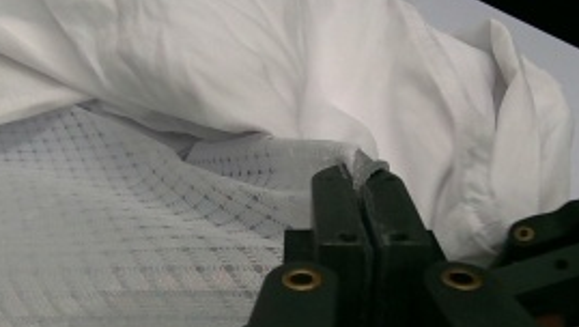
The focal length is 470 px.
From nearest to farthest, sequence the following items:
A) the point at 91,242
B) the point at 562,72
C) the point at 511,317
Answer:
1. the point at 511,317
2. the point at 91,242
3. the point at 562,72

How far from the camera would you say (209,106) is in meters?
0.18

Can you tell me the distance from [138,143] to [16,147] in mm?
53

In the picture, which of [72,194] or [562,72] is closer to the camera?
[72,194]

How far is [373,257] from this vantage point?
7.8cm

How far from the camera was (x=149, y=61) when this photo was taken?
0.613 feet

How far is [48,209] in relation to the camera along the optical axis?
0.19 meters

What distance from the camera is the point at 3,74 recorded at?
20.5 cm

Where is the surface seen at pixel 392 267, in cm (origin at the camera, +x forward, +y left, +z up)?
(7.4, -1.7, -1.7)

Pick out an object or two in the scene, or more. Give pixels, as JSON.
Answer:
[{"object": "mesh laundry bag", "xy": [41, 244]}]

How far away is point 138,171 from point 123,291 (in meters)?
0.06

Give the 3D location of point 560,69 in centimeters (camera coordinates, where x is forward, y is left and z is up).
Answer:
(33.0, -19.5, 6.7)

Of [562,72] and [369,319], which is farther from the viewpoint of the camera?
[562,72]

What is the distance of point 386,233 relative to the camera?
77mm

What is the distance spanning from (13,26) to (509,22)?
0.34 m

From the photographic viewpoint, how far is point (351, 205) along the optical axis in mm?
90

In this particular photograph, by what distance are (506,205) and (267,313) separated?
0.11 m

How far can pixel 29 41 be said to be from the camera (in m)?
0.20
